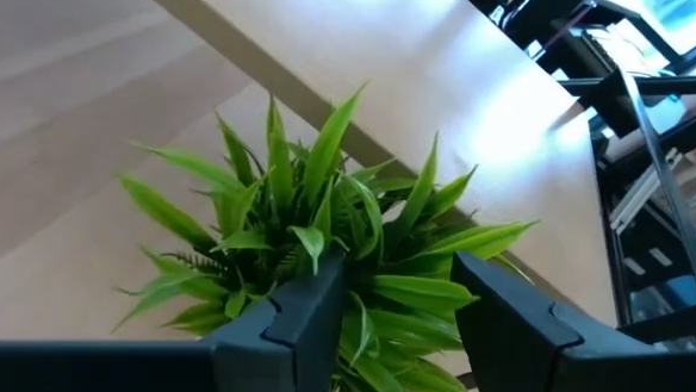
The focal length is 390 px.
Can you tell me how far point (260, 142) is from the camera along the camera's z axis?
29.9 centimetres

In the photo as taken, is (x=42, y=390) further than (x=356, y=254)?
No

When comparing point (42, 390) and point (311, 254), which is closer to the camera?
point (42, 390)

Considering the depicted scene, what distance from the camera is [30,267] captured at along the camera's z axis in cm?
18.4

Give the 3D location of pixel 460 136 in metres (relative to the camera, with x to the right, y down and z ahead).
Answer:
(0.047, -0.025, 0.160)

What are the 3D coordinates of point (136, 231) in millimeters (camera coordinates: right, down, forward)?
(-117, 20, 217)

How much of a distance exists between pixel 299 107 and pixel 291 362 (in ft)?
0.30

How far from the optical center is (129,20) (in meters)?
0.29

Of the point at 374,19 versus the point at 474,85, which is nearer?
the point at 374,19

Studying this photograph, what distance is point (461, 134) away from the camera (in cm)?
16.2

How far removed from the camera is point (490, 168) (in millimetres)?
160

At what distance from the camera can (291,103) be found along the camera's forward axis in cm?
12.9

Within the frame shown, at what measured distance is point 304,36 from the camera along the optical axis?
138 millimetres

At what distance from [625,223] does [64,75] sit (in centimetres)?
69.1

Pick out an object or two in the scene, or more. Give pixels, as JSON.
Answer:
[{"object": "outer leaves", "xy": [387, 298]}]

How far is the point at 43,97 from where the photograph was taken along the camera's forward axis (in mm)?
231

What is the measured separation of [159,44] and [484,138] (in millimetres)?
256

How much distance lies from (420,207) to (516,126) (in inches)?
4.51
